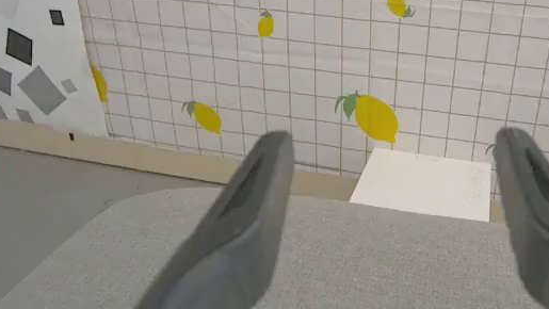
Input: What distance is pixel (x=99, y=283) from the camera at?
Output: 38.8 cm.
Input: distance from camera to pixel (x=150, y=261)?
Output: 40.3 cm.
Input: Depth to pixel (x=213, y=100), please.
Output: 105.8 cm.
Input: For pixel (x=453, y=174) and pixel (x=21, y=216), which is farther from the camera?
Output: Pixel (x=21, y=216).
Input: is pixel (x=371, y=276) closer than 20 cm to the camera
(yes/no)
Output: No.
